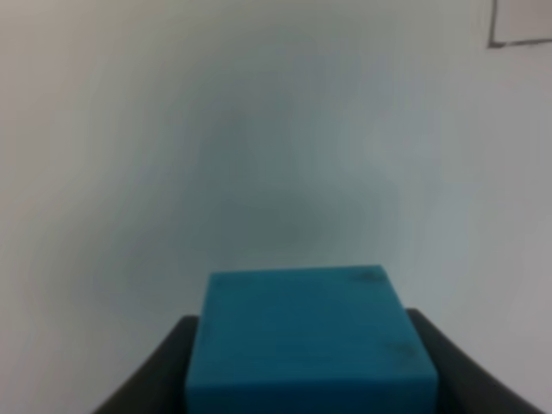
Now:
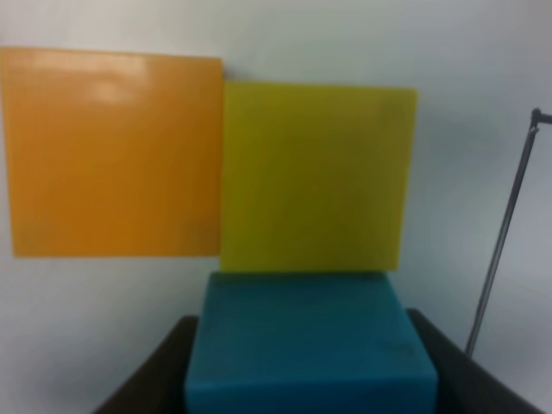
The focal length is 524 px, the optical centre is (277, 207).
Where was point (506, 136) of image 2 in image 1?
out of view
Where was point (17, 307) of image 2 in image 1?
out of view
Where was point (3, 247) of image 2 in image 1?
out of view
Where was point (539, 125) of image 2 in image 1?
out of view
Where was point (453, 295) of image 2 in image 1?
out of view
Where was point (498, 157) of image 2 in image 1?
out of view
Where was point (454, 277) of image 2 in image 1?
out of view
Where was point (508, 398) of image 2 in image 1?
on the gripper
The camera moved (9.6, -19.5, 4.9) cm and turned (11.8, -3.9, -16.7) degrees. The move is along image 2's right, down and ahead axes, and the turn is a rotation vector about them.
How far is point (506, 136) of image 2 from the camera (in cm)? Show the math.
Match in image 1: out of view, so can't triangulate
Depth ≈ 15.7 cm
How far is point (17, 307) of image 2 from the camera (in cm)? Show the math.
Match in image 1: out of view, so can't triangulate
Depth ≈ 14.6 cm
